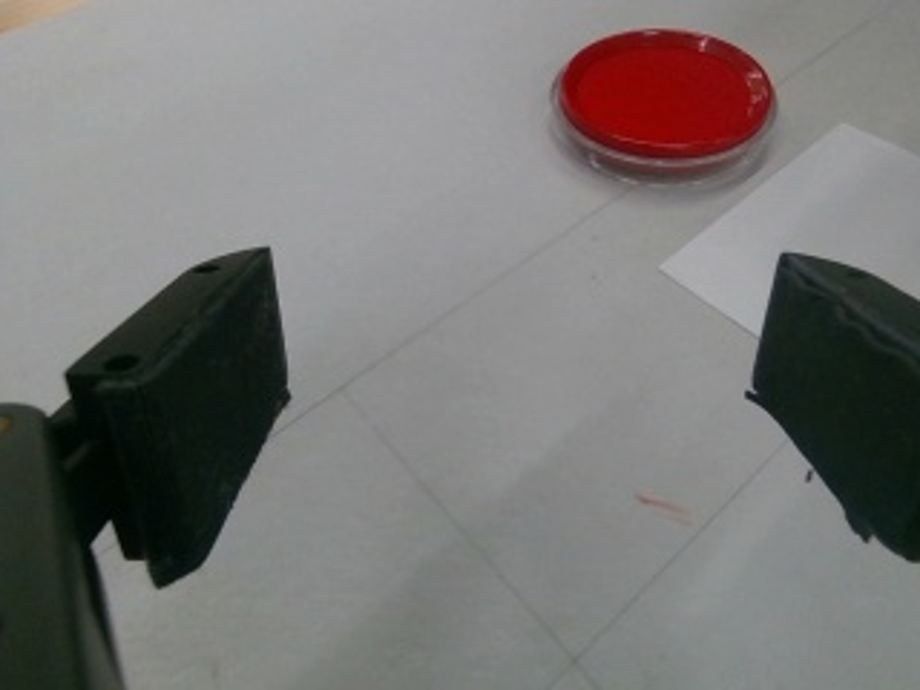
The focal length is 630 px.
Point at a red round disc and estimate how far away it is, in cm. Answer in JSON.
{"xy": [668, 96], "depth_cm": 22.6}
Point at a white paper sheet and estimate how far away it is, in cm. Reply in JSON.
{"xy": [863, 208], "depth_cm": 20.5}
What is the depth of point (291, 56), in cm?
28.2
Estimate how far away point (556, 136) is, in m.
0.236
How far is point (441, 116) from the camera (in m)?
0.247
